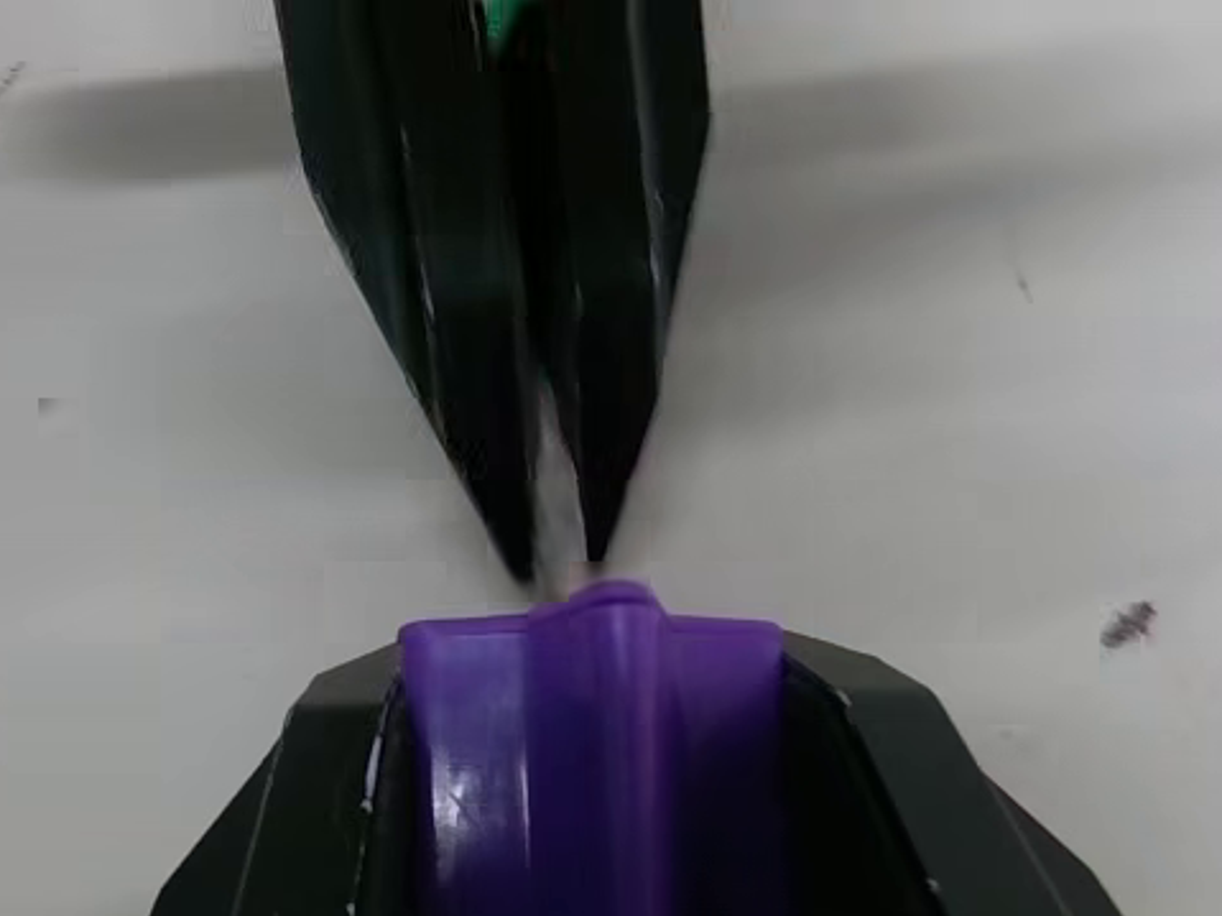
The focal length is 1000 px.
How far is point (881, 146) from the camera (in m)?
0.122
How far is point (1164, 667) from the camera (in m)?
0.104
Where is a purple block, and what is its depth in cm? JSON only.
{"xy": [590, 807], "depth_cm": 7.6}
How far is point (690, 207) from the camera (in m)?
0.091
